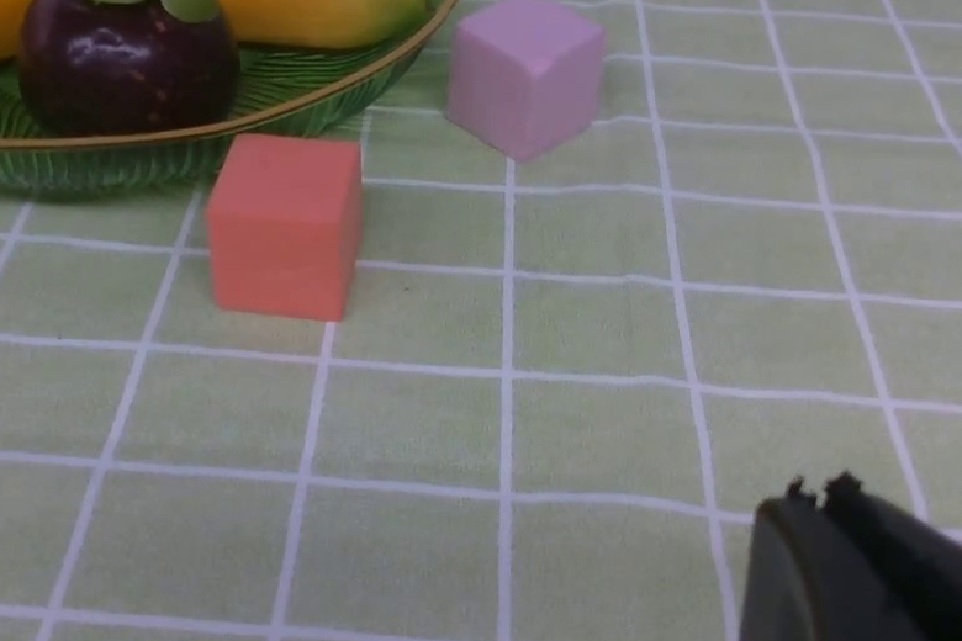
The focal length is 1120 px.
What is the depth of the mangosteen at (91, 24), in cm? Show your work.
Physical size ≈ 5.7 cm
Edge pixels: (21, 36), (219, 3)
Apparent size = sqrt((219 - 21)^2 + (36 - 3)^2) = 201 px
Depth = focal length * physical size / apparent size = 1120 * 5.7 / 201 = 31.8 cm
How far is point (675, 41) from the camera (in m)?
0.406
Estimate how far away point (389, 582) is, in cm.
24.4
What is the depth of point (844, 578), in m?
0.092
